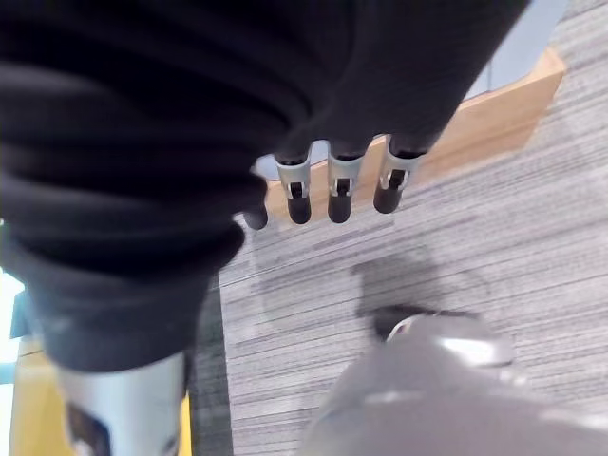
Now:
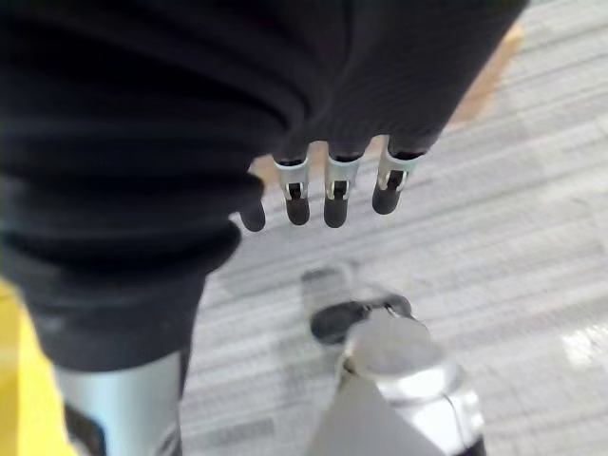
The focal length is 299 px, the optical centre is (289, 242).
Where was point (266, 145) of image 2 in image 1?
on the gripper
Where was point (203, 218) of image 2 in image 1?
on the gripper
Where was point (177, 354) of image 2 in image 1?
on the gripper
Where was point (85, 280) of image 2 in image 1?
on the gripper
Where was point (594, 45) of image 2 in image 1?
out of view
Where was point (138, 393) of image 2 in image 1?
on the gripper
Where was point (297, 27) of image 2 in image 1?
on the gripper
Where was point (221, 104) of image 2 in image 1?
on the gripper
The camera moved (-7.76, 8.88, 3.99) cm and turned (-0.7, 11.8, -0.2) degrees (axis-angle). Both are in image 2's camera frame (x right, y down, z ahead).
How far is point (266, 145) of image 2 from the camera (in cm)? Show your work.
In image 1: it moves with the camera, so can't triangulate
Estimated depth ≈ 7.0 cm
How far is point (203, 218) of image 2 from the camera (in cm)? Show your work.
In image 1: it moves with the camera, so can't triangulate
Estimated depth ≈ 6.1 cm
